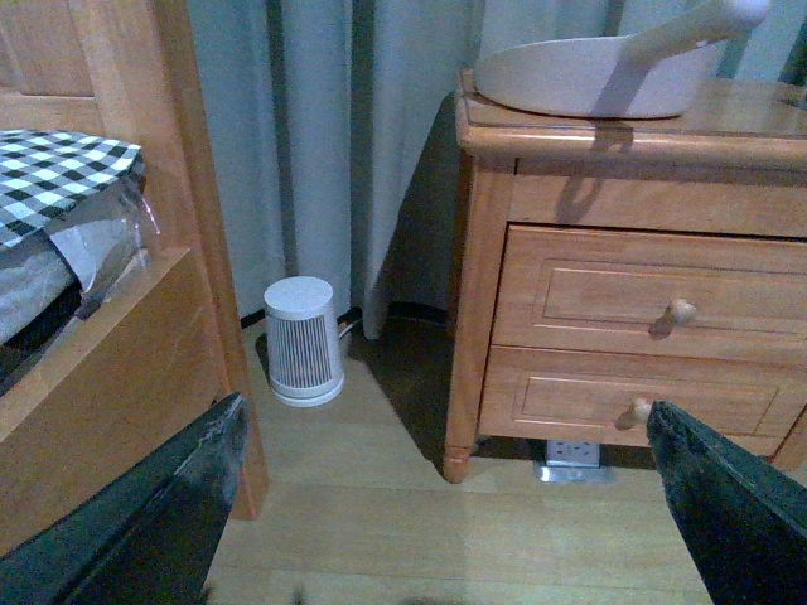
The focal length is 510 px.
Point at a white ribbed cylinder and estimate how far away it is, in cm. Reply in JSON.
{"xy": [303, 343], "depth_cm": 81.4}
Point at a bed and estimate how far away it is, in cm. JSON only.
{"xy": [87, 391], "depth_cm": 30.6}
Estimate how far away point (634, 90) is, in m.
0.447
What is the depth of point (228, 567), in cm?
61.5
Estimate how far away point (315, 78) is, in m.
0.740
